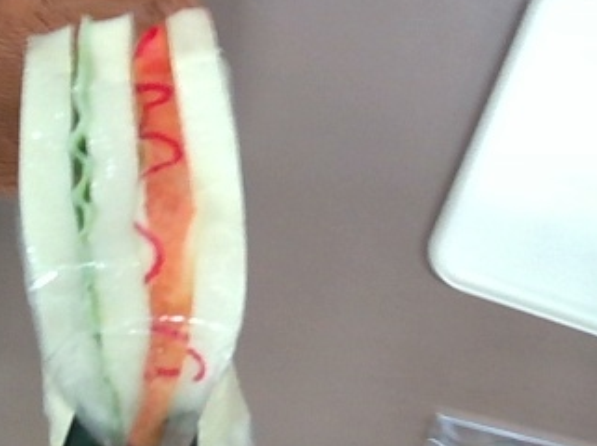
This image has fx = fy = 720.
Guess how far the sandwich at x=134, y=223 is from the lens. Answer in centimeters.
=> 13.7
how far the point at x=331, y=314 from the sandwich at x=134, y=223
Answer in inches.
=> 20.0
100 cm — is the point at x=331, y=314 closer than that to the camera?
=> Yes
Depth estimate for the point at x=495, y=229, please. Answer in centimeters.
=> 60.8
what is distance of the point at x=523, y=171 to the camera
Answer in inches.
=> 23.3
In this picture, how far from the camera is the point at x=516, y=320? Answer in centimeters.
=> 63.6
